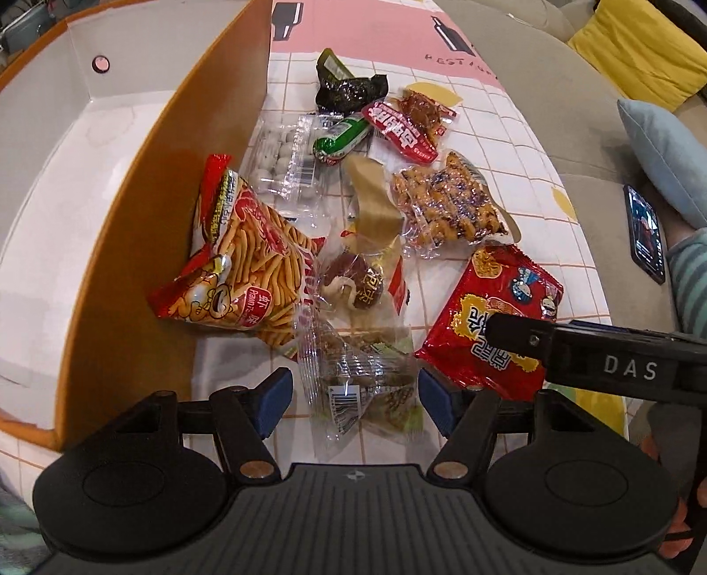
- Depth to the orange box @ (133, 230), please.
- 8.6 centimetres.
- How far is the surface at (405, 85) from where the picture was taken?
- 30.9 centimetres.
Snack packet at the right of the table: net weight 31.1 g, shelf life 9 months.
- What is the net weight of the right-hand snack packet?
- 31.1 g
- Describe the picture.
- Several packaged snacks lie on a checked tablecloth beside a large open box, with a black gripper in front and a sofa behind.
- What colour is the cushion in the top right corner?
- The cushion is yellow.
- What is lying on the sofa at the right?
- A smartphone
